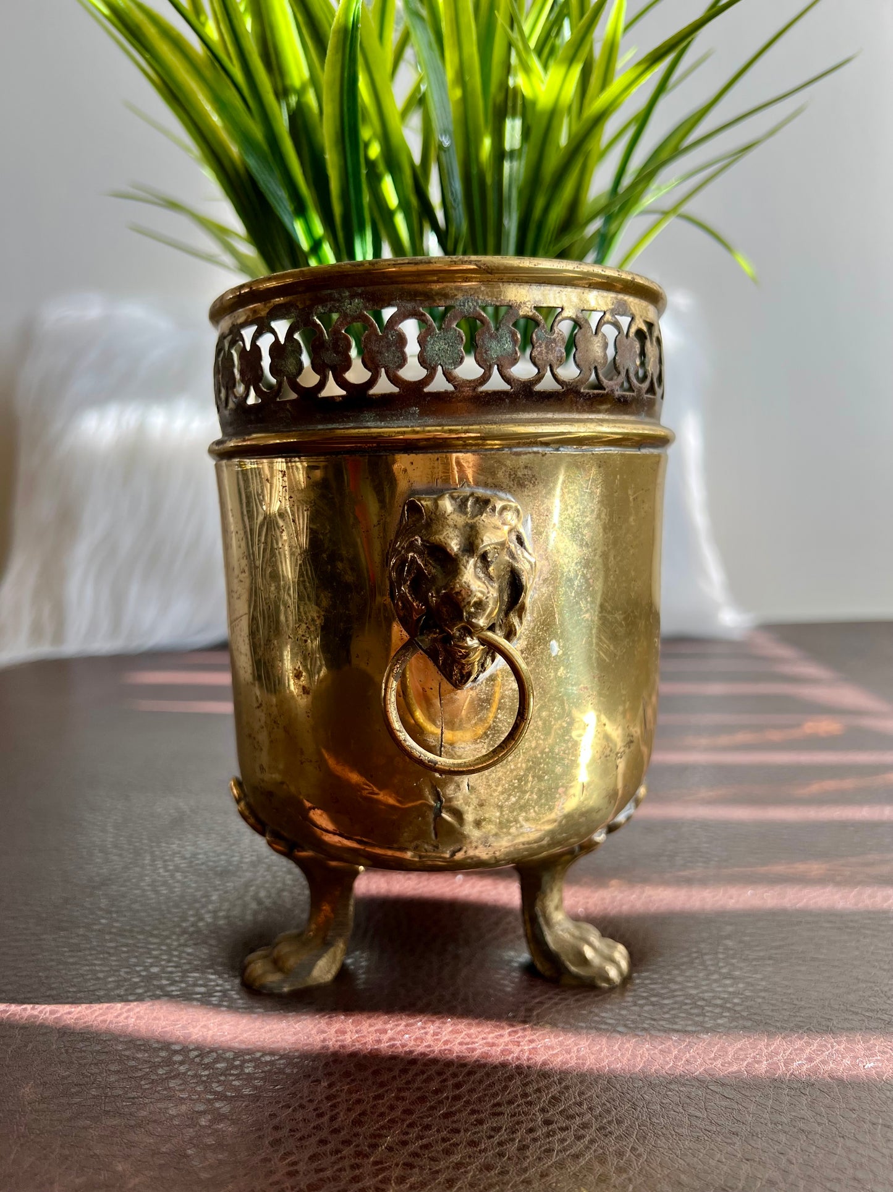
which one closer to camera, the brass planter at x=443, y=579 or the clawed foot at x=565, y=932?
A) the clawed foot B) the brass planter
Answer: B) the brass planter
What's your best estimate of how long the planter rim at x=438, y=274 is?
A) 6 centimeters B) 10 centimeters C) 24 centimeters D) 16 centimeters
Answer: B) 10 centimeters
Width across the lion head ornament at x=460, y=576, please.
A) 6 centimeters B) 13 centimeters C) 3 centimeters D) 2 centimeters
Answer: C) 3 centimeters
Judging by the image, how wide do you think the brass planter at x=443, y=579 is?
A) 10 centimeters B) 4 centimeters C) 7 centimeters
Answer: A) 10 centimeters
Length of the brass planter at x=443, y=579?
A) 26 centimeters B) 11 centimeters C) 40 centimeters D) 17 centimeters
Answer: D) 17 centimeters
Where along the depth axis is the lion paw foot at x=293, y=963, counting from the camera?
A) 22 centimeters B) 13 centimeters C) 35 centimeters
Answer: C) 35 centimeters
